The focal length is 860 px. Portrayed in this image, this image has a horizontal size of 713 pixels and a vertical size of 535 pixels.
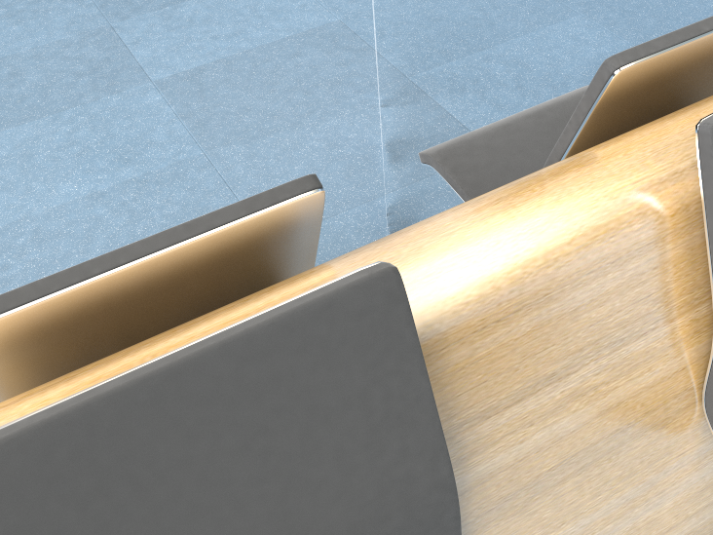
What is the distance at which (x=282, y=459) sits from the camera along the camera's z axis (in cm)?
98

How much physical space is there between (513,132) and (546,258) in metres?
0.85

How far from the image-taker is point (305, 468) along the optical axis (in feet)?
3.26

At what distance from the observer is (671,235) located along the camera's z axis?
123 cm

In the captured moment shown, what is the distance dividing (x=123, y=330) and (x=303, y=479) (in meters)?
0.34

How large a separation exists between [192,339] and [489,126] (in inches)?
44.9

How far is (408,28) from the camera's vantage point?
313cm

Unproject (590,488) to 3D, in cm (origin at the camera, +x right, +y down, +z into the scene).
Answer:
(36, 34, 132)

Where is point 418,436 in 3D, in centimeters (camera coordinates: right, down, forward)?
(8, 20, 105)

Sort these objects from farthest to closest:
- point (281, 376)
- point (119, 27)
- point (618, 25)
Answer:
point (119, 27)
point (618, 25)
point (281, 376)

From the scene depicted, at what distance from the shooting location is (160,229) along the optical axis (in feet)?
7.96

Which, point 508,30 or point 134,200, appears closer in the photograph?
point 134,200

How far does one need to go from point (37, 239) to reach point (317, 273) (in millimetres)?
1552

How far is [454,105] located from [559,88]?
0.35 metres

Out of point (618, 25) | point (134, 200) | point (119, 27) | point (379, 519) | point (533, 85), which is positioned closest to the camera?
point (379, 519)

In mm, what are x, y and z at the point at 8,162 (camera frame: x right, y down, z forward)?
(-1088, -329, 2710)

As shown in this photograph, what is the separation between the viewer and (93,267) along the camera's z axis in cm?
101

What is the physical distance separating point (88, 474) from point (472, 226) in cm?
58

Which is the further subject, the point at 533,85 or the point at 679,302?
the point at 533,85

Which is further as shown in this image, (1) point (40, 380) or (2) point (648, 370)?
(2) point (648, 370)

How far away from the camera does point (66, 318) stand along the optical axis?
1.05 metres

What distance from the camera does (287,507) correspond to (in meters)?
1.00

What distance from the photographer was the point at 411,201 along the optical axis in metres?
2.43
